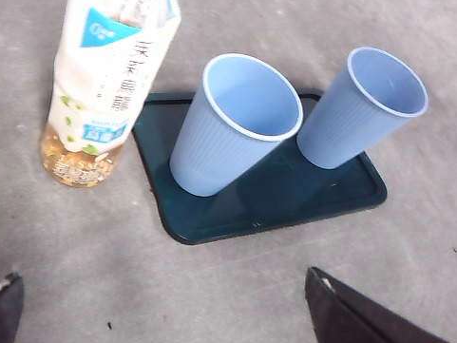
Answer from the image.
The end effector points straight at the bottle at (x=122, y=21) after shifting 25 mm left and 69 mm up.
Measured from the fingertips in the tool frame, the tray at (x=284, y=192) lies 116 mm right, 90 mm down and 289 mm forward.
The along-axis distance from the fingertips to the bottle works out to 148 mm.
